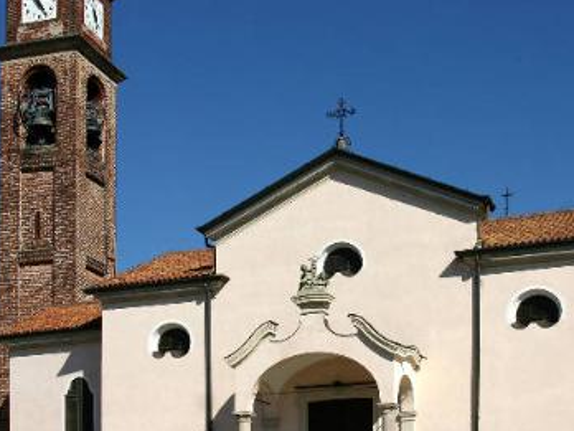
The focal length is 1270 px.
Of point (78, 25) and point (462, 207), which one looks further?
point (78, 25)

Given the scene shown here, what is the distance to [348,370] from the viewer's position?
2875 centimetres

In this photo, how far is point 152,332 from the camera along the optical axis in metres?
30.8

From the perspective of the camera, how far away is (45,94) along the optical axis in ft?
126

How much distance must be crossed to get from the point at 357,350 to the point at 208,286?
4.80m

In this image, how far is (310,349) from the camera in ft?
89.5

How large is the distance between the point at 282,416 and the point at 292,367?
1.42 meters

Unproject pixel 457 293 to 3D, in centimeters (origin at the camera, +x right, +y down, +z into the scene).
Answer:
(374, 170, 2767)

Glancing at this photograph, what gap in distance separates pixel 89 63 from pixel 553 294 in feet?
58.9

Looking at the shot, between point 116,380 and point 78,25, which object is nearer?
point 116,380

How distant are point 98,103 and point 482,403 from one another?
17.8 meters

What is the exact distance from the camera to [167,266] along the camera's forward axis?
3219cm

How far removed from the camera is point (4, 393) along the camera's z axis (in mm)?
36881

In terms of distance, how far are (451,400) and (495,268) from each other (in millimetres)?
3015

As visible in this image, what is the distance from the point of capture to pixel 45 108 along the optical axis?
125 feet

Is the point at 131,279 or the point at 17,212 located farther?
the point at 17,212

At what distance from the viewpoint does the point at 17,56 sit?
38901mm

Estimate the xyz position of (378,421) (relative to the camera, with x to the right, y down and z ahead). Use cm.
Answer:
(204, 460, 2823)

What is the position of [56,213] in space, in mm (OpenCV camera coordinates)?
(-6626, -43, 37110)

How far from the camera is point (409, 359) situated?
2708cm

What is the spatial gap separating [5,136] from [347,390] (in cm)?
1508
